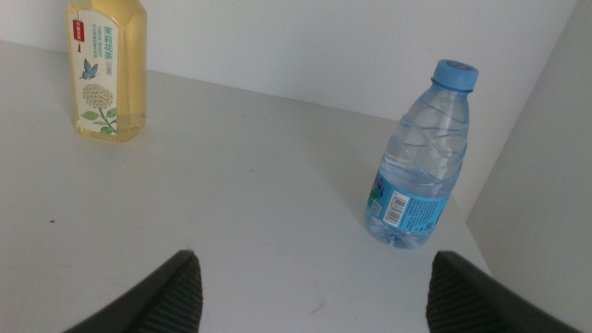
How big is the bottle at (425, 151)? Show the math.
True span: about 17.0 cm
Endpoints: (388, 243), (462, 63)
Span in the image = sqrt((462 - 388)^2 + (243 - 63)^2) = 195 px
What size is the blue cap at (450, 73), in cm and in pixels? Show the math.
True span: about 3.1 cm
Endpoints: (435, 69), (475, 81)
Span in the image = sqrt((475 - 435)^2 + (81 - 69)^2) = 42 px
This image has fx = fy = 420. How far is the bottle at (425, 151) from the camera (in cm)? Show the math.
Depth = focal length * true span / span in the image = 420 * 17.0 / 195 = 36.6 cm
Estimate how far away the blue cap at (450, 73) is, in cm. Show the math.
Depth = focal length * true span / span in the image = 420 * 3.1 / 42 = 31.0 cm
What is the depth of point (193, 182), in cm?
41.5
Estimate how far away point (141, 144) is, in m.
0.451
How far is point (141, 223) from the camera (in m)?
0.351
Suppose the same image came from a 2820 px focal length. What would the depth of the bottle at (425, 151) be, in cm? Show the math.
Depth = focal length * true span / span in the image = 2820 * 17.0 / 195 = 245.8 cm
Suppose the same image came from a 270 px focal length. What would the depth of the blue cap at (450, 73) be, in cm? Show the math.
Depth = focal length * true span / span in the image = 270 * 3.1 / 42 = 19.9 cm
